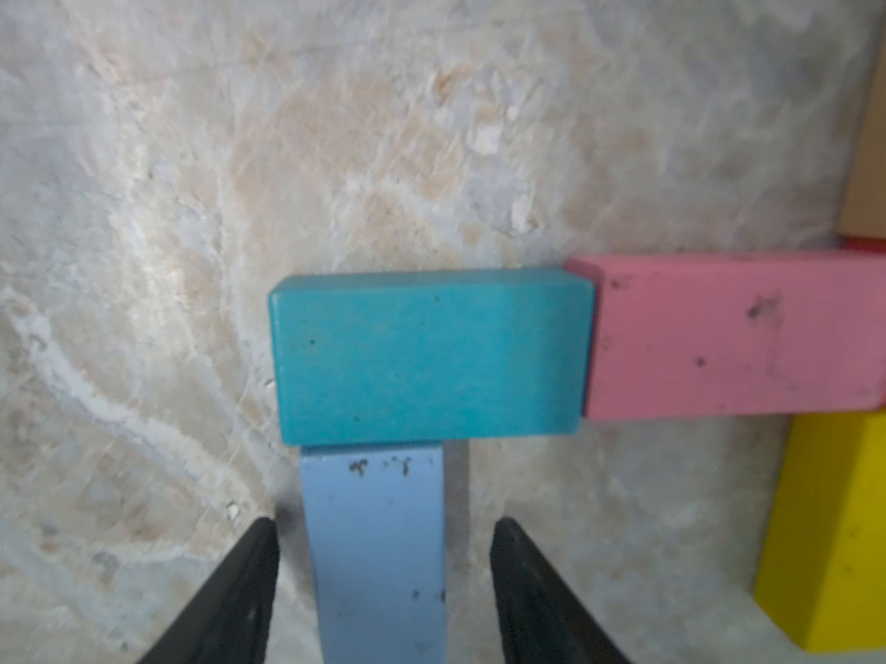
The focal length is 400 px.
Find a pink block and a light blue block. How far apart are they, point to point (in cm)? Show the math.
Pink block: at (738, 332), depth ≈ 7.6 cm
Light blue block: at (373, 575), depth ≈ 8.5 cm
Offset across the image ≈ 8.5 cm
Depth offset = 8.5 - 7.6 = 0.9 cm
Total distance = √(offset across the image² + depth offset²) = √(8.5² + 0.9²) = 8.5 cm
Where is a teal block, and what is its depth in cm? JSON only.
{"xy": [430, 357], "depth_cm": 7.6}
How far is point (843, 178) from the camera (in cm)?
8.4
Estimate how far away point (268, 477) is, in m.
0.10
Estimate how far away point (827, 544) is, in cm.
9.2
